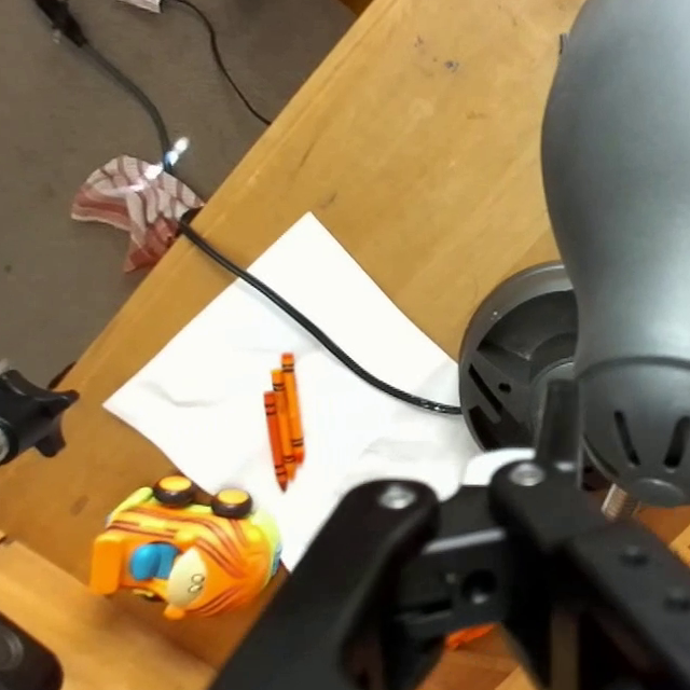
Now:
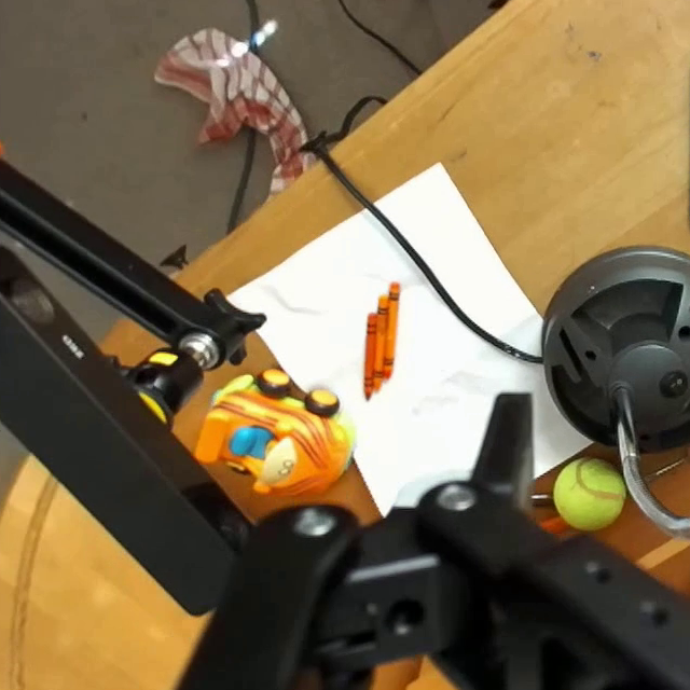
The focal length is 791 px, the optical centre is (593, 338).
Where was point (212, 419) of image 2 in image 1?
[103, 543]
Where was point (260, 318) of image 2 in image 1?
[68, 397]
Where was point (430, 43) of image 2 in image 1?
hidden
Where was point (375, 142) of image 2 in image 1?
[235, 202]
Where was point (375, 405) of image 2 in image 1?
[293, 495]
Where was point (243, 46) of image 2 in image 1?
[156, 168]
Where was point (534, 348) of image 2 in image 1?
[453, 397]
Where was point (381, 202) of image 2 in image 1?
[253, 266]
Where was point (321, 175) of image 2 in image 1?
[184, 249]
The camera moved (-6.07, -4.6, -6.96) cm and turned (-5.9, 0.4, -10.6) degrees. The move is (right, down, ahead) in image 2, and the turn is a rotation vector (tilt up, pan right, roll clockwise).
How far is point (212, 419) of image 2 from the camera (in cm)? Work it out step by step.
In image 1: (103, 543)
Lens distortion: small
With the camera's turn undone = (103, 543) rotated by (5.9, -0.4, 10.6) degrees = (81, 367)
Shift in x = 81 - 212 = -131 px
Pixels from centre = 81 - 593 = -512 px
Depth = (focal length · move right - pixels from centre · move ahead) / shift = (791 · (-6.07) - (-512) · (-6.96)) / (-131) = (-4801.37 - 3563.52) / (-131) = -8364.89 / (-131) = 63.9 cm
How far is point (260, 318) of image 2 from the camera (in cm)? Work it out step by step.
In image 1: (68, 397)
Lens distortion: small
With the camera's turn undone = (68, 397) rotated by (5.9, -0.4, 10.6) degrees = (64, 217)
Shift in x = 64 - 260 = -196 px
Pixels from centre = 64 - 593 = -529 px
Depth = (focal length · move right - pixels from centre · move ahead) / shift = (791 · (-6.07) - (-529) · (-6.96)) / (-196) = (-4801.37 - 3681.84) / (-196) = -8483.21 / (-196) = 43.3 cm
